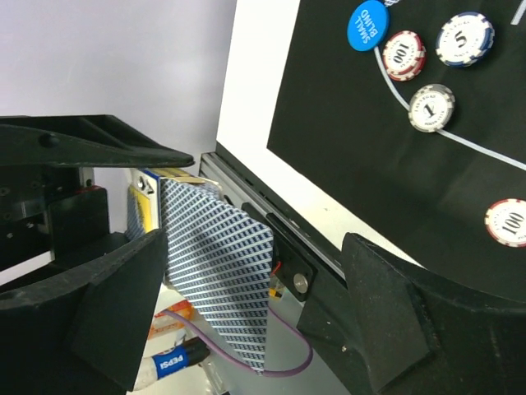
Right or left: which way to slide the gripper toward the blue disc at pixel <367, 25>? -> Right.
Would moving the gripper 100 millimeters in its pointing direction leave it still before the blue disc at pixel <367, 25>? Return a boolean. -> True
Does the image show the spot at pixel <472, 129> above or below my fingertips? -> Above.
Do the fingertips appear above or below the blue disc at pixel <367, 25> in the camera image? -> Below.
